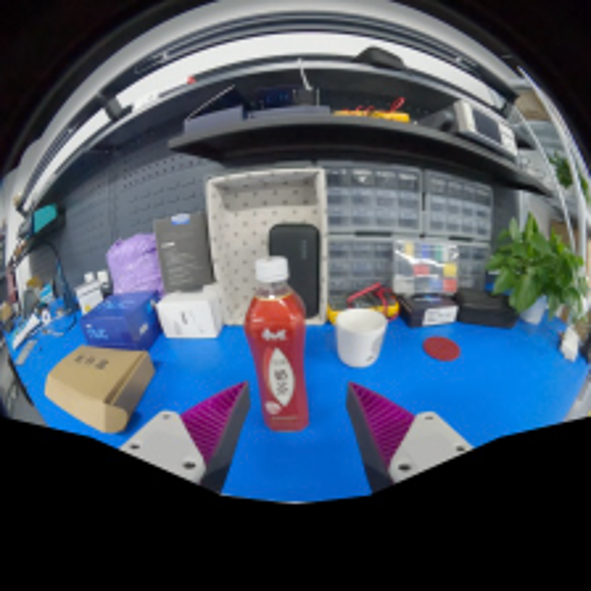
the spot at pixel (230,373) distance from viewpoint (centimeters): 39.3
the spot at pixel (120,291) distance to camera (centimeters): 54.4
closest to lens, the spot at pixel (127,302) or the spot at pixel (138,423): spot at pixel (138,423)
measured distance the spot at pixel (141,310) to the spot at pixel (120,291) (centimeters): 20.0
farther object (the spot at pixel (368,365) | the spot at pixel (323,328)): spot at pixel (323,328)
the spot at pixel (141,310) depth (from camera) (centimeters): 45.1
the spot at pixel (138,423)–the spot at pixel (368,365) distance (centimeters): 41.1
